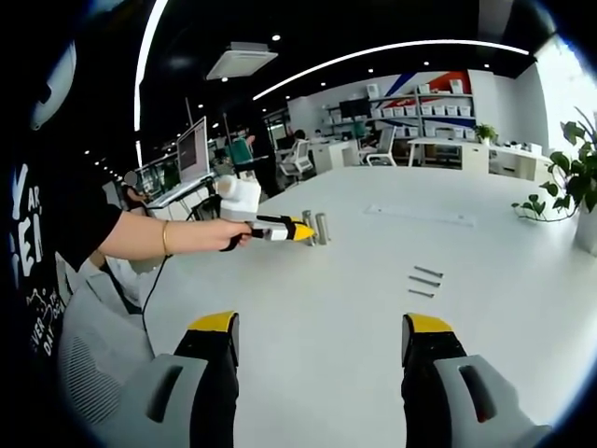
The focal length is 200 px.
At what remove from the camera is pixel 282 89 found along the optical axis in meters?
5.038

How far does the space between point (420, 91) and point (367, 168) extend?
16.032 feet

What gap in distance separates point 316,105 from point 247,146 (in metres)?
5.108

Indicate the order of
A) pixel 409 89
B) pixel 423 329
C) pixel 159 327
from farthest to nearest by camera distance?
pixel 409 89 → pixel 159 327 → pixel 423 329

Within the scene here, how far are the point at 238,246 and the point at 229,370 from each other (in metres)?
0.443

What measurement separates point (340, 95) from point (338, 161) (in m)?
3.170

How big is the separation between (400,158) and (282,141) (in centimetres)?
366.7

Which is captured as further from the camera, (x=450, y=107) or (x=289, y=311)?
(x=450, y=107)

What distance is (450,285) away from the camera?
0.233 m

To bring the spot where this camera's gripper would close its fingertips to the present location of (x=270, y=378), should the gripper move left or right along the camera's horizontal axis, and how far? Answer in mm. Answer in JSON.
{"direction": "left", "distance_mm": 50}

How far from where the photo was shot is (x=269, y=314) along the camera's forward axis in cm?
26.8

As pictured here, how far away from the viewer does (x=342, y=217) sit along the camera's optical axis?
1.684 feet

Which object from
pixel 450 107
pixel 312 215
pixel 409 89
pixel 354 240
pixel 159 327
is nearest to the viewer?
pixel 159 327

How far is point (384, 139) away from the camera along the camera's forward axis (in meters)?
2.214

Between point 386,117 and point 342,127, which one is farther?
point 342,127

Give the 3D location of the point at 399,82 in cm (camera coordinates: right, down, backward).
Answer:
(249.3, -408.2, -399.7)

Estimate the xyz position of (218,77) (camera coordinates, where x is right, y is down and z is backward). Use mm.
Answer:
(-1616, -2667, -2434)

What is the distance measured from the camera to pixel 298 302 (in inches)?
11.04

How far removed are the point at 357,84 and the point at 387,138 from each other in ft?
13.412

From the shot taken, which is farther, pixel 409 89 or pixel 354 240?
pixel 409 89

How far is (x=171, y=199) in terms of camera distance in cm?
55.2

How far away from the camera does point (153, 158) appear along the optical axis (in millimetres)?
3797

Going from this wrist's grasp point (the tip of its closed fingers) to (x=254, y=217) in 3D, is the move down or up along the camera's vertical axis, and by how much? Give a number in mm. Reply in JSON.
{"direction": "up", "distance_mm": 81}

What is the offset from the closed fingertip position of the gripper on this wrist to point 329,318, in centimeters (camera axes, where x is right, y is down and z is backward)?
(2.1, 5.8, -11.7)

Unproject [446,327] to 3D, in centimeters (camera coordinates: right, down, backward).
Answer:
(7.0, 5.1, -7.5)

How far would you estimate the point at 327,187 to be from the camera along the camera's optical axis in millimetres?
806

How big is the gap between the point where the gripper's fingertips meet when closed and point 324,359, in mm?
108
